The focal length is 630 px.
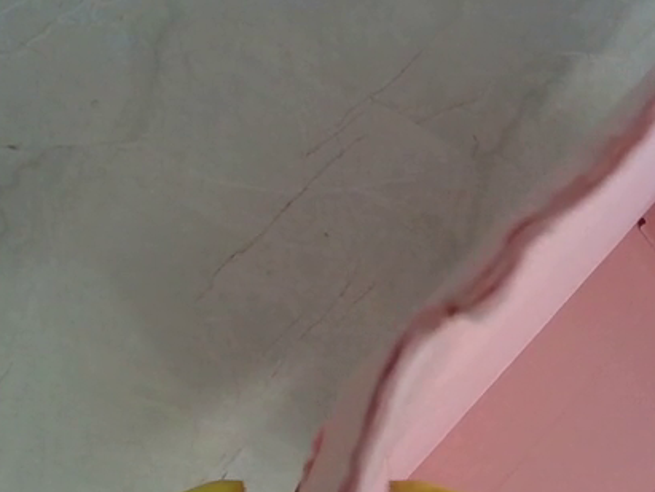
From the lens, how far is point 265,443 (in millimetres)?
183

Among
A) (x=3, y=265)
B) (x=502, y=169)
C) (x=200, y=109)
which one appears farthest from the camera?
(x=502, y=169)

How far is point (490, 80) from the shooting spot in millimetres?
217

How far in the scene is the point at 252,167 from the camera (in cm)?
18.8

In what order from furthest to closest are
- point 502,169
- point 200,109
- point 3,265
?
point 502,169
point 200,109
point 3,265

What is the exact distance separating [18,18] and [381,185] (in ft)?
0.374

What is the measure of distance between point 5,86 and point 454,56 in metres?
0.139

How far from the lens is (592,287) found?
0.224 m

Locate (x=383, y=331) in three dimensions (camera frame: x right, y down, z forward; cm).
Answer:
(1.8, 2.7, 19.8)

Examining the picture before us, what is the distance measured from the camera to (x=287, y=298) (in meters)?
0.189

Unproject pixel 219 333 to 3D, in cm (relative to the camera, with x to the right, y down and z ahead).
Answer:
(-3.2, 2.6, 18.1)

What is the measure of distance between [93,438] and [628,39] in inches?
9.08

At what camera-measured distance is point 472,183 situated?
0.697 feet

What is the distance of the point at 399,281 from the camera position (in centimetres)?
20.1

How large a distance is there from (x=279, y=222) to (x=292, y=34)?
5.8 centimetres

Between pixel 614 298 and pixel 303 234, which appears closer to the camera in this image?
pixel 303 234

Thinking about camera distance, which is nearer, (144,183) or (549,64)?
(144,183)

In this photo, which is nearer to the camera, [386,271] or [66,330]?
[66,330]

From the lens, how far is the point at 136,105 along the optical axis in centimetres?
17.8

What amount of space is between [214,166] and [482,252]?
88 mm

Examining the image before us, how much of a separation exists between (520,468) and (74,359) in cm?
14.9

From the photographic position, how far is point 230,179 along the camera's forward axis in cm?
18.5

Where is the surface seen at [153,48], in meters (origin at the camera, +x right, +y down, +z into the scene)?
(-0.050, -0.056, 0.181)
